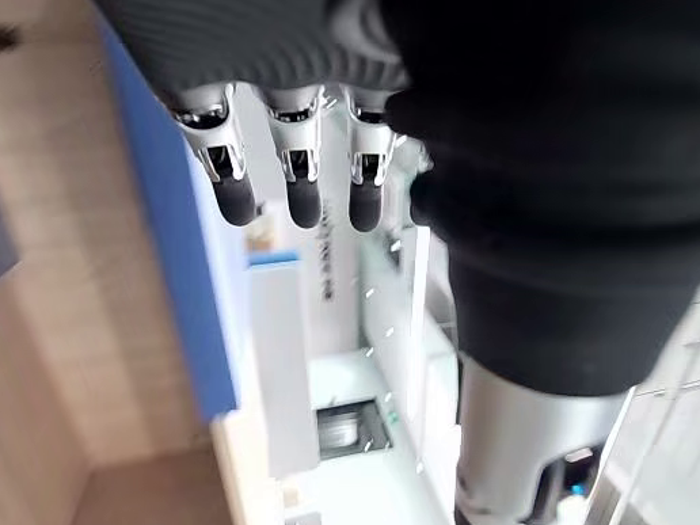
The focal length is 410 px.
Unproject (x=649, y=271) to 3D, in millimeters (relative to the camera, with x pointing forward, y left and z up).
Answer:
(48, -34, -1)

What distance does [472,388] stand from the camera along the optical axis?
77 mm

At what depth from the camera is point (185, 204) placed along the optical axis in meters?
0.266

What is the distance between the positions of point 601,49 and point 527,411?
4.7 cm

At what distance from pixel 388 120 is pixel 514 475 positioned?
0.089 m

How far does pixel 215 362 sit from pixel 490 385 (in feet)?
0.994

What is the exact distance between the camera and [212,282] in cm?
29.3

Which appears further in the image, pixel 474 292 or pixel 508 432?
pixel 508 432

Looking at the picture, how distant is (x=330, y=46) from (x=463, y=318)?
0.045 metres

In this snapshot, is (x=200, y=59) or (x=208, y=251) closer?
(x=200, y=59)

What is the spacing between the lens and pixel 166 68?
0.071 m

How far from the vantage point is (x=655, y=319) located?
47 millimetres

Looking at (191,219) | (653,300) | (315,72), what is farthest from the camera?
(191,219)

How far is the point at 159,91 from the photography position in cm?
8.0

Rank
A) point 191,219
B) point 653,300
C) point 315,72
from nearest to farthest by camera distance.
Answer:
point 653,300
point 315,72
point 191,219

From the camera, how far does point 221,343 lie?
0.321 meters

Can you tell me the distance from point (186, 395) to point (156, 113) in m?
0.794

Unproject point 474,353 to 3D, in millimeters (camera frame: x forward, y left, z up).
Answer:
(63, -19, -14)

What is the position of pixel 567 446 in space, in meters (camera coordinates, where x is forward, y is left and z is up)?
(0.063, -0.034, -0.029)

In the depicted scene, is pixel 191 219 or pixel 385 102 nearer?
pixel 385 102

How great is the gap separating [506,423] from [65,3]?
1.152 feet

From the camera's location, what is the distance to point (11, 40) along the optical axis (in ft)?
1.082

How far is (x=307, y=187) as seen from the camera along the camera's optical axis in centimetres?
20.4
